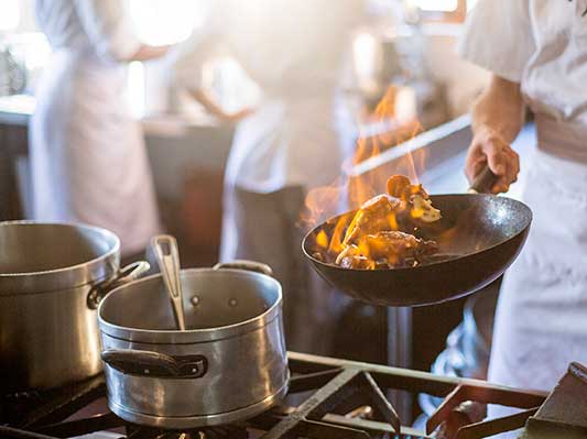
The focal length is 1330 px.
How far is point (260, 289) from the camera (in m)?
1.849
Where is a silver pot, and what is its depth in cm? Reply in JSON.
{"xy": [199, 352], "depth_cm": 165.3}
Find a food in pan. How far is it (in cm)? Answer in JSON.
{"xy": [390, 229], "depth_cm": 183.5}
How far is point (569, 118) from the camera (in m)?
2.237
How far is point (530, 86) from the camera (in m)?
2.264
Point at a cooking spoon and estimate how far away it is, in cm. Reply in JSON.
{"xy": [171, 273], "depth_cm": 184.1}
